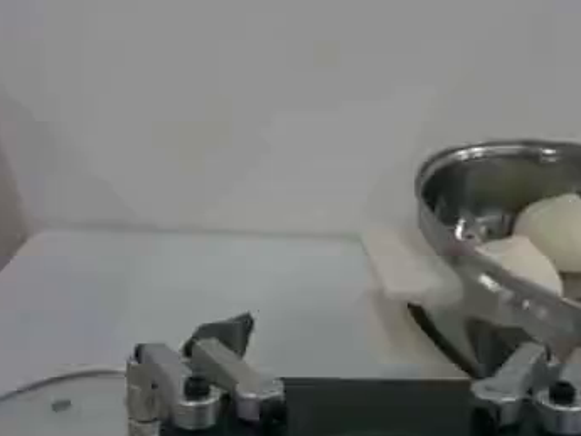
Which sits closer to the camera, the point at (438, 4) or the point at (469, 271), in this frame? the point at (469, 271)
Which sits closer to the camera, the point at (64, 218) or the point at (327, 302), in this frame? the point at (327, 302)
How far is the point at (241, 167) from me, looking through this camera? 72.3cm
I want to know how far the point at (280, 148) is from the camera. 70.9cm
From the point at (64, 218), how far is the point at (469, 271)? 61.6cm
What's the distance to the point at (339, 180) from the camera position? 72.6cm
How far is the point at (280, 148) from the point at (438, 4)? 25.9cm
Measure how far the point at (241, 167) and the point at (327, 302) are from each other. 21.1cm
